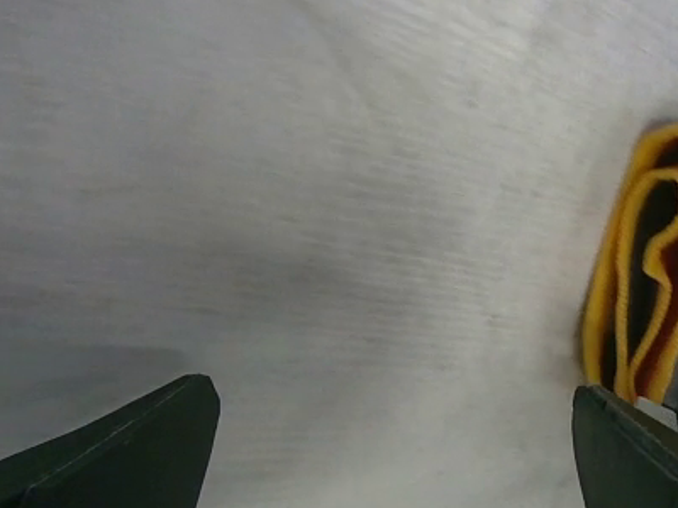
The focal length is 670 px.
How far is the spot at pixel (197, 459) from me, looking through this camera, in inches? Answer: Looks like 5.5 inches.
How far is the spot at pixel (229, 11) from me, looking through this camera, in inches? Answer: Looks like 5.4 inches.
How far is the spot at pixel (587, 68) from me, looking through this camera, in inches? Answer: Looks like 7.5 inches.
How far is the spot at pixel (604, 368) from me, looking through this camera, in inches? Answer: Looks like 9.4 inches.
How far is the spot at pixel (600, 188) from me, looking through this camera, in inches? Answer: Looks like 8.4 inches.
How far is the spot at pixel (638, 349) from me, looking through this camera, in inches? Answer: Looks like 8.7 inches.
